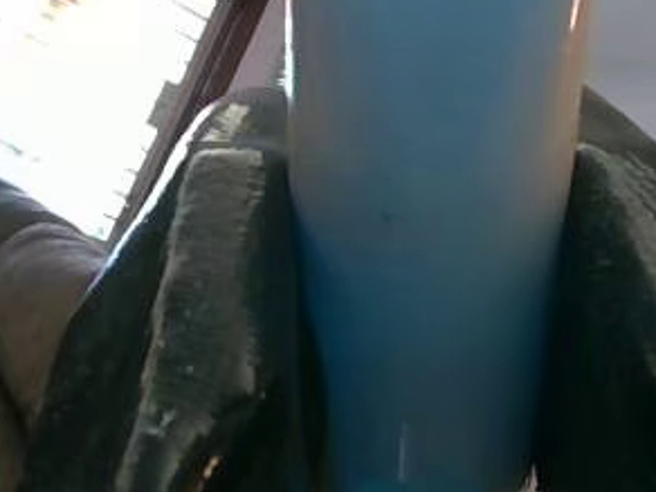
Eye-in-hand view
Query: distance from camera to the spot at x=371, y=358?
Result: 70 millimeters
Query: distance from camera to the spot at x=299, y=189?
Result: 69 millimeters
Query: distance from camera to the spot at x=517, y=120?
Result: 63 millimeters
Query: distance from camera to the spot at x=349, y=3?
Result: 62 millimeters
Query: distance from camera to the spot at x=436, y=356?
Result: 69 millimeters
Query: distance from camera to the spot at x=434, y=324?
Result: 69 millimeters
